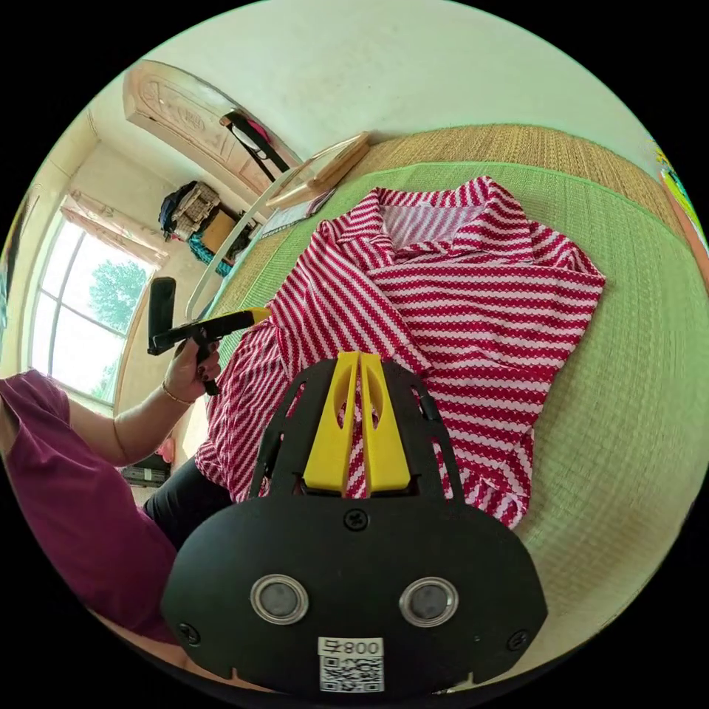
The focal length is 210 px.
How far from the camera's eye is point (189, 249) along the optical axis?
1.91 meters

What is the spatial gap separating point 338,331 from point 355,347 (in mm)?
35

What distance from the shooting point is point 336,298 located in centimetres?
27.5

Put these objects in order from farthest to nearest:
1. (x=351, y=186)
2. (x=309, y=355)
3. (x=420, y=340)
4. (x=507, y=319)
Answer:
(x=351, y=186), (x=309, y=355), (x=420, y=340), (x=507, y=319)

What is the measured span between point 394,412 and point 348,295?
21.3 centimetres

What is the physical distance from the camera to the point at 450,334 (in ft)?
0.61

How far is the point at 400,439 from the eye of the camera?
0.07 meters

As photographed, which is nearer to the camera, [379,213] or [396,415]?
[396,415]

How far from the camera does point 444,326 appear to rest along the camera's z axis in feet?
0.63

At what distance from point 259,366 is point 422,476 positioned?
33.4cm

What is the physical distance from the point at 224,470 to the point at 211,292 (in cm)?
294.8

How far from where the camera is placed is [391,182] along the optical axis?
0.34 metres

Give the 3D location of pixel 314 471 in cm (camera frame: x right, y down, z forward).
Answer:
(-1.3, 3.6, 6.3)

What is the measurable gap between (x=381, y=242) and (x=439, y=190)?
156 millimetres

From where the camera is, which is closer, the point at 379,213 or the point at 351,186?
the point at 379,213

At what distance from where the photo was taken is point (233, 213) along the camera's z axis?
1.64 metres

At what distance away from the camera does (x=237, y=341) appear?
1.484 feet

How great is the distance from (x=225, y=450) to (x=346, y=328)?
0.31 meters

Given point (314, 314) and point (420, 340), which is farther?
point (314, 314)

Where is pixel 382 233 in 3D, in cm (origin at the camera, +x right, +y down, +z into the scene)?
(4.4, -19.6, 28.1)

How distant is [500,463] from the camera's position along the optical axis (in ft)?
0.41

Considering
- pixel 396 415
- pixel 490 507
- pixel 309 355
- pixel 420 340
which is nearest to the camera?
pixel 396 415

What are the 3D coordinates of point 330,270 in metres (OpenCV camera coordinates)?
(-0.036, -0.144, 0.308)
